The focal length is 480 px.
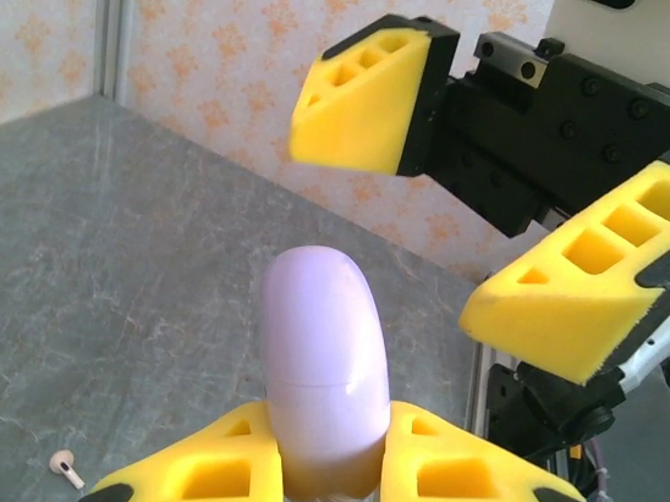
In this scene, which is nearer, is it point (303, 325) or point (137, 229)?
point (303, 325)

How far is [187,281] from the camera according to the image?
1.773 ft

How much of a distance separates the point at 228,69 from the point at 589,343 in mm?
751

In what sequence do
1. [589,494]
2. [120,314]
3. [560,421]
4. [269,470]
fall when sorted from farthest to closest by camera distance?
[589,494], [120,314], [560,421], [269,470]

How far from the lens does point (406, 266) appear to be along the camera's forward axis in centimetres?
71.4

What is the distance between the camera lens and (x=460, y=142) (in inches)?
7.86

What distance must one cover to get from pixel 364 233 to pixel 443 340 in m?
0.210

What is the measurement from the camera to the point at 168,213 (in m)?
0.619

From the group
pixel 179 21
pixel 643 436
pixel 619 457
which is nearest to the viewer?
pixel 619 457

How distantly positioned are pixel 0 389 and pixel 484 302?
0.419 m

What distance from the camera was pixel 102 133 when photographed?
705mm

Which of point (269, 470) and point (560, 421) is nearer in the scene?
point (269, 470)

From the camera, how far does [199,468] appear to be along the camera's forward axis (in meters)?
0.069

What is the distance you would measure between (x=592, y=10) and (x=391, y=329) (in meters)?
0.480

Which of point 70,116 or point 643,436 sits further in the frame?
point 70,116

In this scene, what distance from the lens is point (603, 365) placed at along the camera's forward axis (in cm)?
11.7

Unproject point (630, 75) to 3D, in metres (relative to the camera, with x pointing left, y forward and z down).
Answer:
(-0.097, 0.159, -0.058)

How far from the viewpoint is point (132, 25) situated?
2.516ft

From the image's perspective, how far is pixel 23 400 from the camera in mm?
379

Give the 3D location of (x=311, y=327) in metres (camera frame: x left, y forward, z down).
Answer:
(0.004, 0.073, 0.012)

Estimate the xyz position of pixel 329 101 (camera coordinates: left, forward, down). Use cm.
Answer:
(0.2, 15.8, -4.9)

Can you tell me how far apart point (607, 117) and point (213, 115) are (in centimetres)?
74.0

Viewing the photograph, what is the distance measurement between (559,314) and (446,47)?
0.113 m
